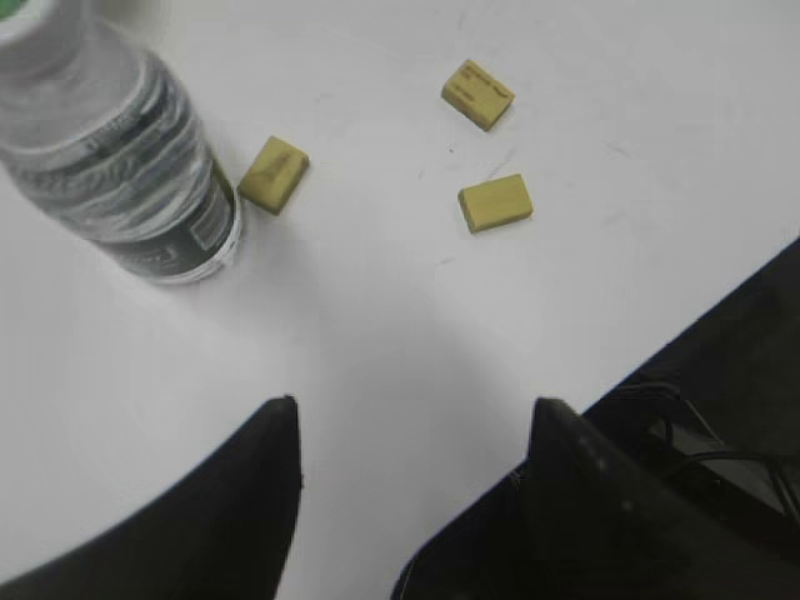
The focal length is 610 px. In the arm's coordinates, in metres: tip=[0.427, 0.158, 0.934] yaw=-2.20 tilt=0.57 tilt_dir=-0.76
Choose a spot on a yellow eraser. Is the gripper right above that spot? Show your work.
Yellow eraser: at (473, 93)
Going straight down, the gripper lands at: (376, 422)
Offset right in the image: about 0.044 m
Offset up in the image: about 0.160 m
Image right, in the arm's axes = (cos(yaw), sin(yaw)) = (cos(-2.20), sin(-2.20)) = (-0.589, -0.808)
Image up, in the arm's axes = (-sin(yaw), cos(yaw)) = (0.808, -0.589)
Move = offset right * image right + offset up * image up = 0.044 * (-0.589, -0.808) + 0.160 * (0.808, -0.589) = (0.103, -0.130) m
Goal = tip + move = (0.427, 0.158) + (0.103, -0.130) = (0.530, 0.028) m
Length of the move = sqrt(0.103^2 + (-0.130)^2) = 0.166 m
Lined up (within 0.02 m)? 0.166 >= 0.02, so no
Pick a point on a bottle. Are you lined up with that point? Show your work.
Bottle: at (104, 146)
Going straight down, the gripper lands at: (376, 422)
Offset right in the image: about -0.080 m
Offset up in the image: about 0.076 m
Image right, in the arm's axes = (cos(yaw), sin(yaw)) = (cos(-2.20), sin(-2.20)) = (-0.589, -0.808)
Image up, in the arm's axes = (-sin(yaw), cos(yaw)) = (0.808, -0.589)
Move = offset right * image right + offset up * image up = -0.080 * (-0.589, -0.808) + 0.076 * (0.808, -0.589) = (0.109, 0.020) m
Goal = tip + move = (0.427, 0.158) + (0.109, 0.020) = (0.536, 0.178) m
Length of the move = sqrt(0.109^2 + 0.020^2) = 0.111 m
Lined up (within 0.02 m)? 0.111 >= 0.02, so no
